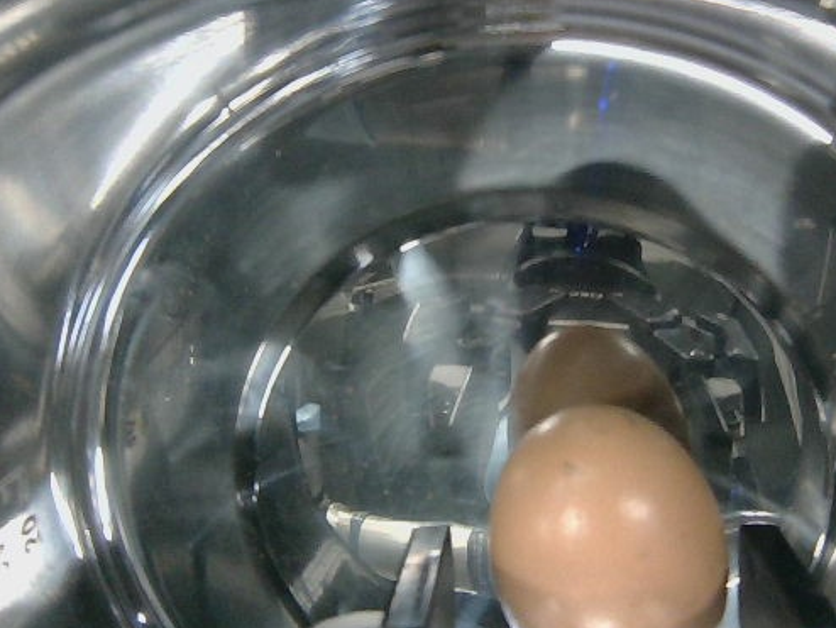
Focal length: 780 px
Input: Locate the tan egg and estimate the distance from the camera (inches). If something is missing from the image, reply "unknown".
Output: (x=610, y=554), 4.5 in
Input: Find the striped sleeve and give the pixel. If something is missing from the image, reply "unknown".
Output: unknown
